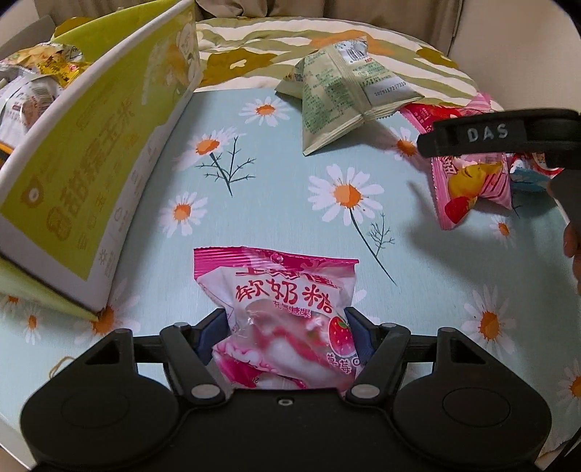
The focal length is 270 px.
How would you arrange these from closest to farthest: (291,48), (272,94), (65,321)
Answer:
(65,321) → (272,94) → (291,48)

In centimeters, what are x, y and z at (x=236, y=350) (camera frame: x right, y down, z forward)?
(-2.4, 4.8, 12.5)

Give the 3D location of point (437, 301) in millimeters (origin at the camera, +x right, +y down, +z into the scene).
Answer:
(106, 34, 165)

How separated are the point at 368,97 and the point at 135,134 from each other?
0.182 m

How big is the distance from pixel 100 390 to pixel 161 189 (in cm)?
18.3

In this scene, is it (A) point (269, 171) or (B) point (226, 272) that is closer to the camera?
(B) point (226, 272)

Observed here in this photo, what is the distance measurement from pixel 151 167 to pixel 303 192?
131 millimetres

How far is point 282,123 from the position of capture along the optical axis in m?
0.239

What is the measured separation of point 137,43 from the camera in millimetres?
116

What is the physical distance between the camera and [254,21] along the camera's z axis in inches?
29.91

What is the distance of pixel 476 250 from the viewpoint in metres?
0.183

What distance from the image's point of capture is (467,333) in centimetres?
15.4

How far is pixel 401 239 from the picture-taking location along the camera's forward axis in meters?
0.186

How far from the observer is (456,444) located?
0.118 feet

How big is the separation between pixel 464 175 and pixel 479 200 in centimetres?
5.9

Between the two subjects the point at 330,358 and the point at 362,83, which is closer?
the point at 330,358

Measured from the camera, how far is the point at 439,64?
0.685 metres

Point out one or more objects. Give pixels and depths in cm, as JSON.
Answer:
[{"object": "green-and-white snack box", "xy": [73, 145], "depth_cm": 9.7}, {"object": "daisy-print tablecloth", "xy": [276, 174], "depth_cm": 20.9}, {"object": "pink strawberry soft-candy packet", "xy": [280, 301], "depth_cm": 13.2}]
